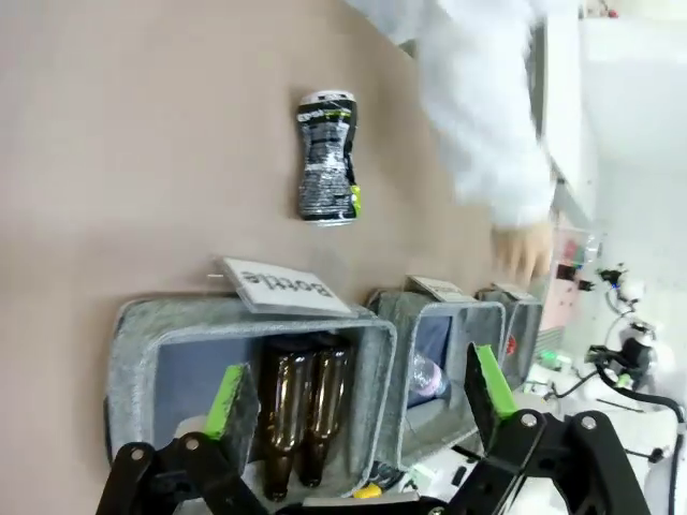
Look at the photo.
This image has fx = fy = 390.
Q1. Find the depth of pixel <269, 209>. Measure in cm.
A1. 37.1

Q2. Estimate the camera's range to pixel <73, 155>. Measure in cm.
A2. 22.7

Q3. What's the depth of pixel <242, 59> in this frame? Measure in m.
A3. 0.314

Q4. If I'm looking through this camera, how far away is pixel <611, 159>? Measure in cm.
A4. 268.9

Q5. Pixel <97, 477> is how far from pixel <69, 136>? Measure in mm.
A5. 294

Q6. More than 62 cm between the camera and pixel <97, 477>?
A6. nope

